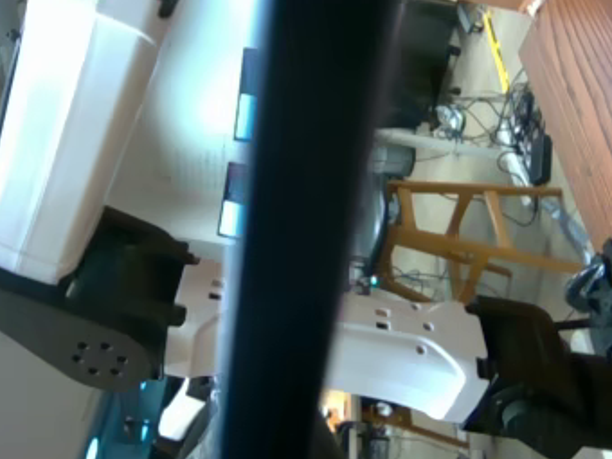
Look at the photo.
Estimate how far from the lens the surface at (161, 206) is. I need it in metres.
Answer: 4.050
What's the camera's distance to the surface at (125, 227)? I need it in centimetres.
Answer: 35.8
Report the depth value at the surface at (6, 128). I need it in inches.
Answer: 10.3
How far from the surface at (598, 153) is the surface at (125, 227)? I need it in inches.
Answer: 18.0
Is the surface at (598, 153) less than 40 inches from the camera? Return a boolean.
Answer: true
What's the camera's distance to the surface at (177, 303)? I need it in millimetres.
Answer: 351
